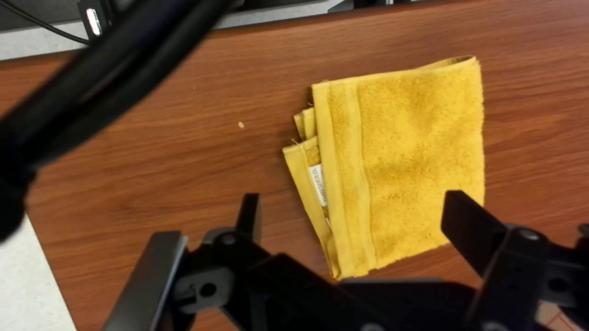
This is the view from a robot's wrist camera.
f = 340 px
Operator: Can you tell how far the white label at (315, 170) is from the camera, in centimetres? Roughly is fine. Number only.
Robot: 32
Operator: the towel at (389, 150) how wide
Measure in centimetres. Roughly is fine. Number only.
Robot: 20
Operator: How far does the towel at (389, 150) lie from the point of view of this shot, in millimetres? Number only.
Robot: 331
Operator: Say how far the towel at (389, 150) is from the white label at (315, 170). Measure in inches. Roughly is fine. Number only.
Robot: 3
